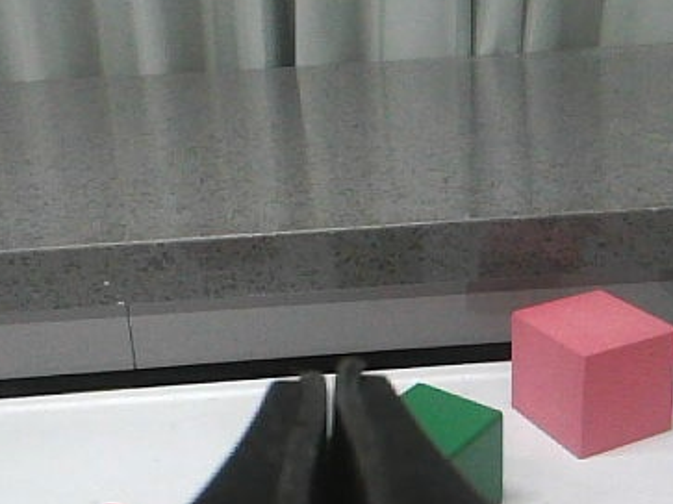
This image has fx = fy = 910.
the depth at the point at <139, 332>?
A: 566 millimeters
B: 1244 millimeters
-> A
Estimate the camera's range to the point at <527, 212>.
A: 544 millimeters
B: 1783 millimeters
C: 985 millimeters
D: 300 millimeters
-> A
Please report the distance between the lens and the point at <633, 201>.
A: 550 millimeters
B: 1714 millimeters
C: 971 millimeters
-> A
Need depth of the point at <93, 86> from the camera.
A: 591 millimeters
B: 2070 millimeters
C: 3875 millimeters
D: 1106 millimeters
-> D
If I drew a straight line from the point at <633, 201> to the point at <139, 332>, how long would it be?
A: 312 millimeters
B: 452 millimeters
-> A
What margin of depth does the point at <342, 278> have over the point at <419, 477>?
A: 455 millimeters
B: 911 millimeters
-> A
